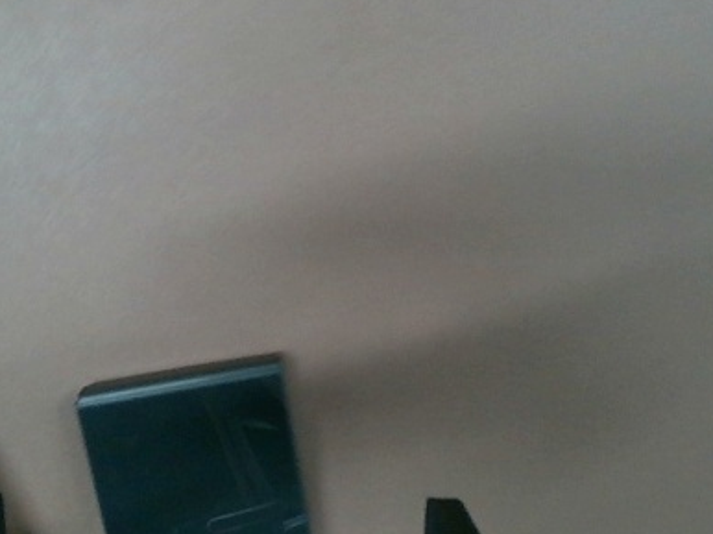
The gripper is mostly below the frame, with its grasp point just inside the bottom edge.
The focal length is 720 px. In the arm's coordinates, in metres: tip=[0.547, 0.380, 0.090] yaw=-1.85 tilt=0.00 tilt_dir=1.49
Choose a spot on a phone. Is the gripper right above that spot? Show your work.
Phone: pixel (200, 485)
Spot straight below the gripper: (235, 404)
Error right in the picture ~ -0.012 m
Error up in the picture ~ -0.030 m
Picture right, in the arm's axes = (cos(yaw), sin(yaw)) = (cos(-1.85), sin(-1.85)) = (-0.276, -0.961)
Picture up, in the arm's axes = (-sin(yaw), cos(yaw)) = (0.961, -0.276)
Move = error right * picture right + error up * picture up = -0.012 * (-0.276, -0.961) + (-0.030) * (0.961, -0.276) = (-0.026, 0.020) m
Target = tip + move = (0.547, 0.380) + (-0.026, 0.020) = (0.521, 0.400) m
Distance to move = sqrt((-0.026)**2 + 0.020**2) = 0.033 m
Lined up (within 0.02 m)? 0.033 >= 0.02, so no
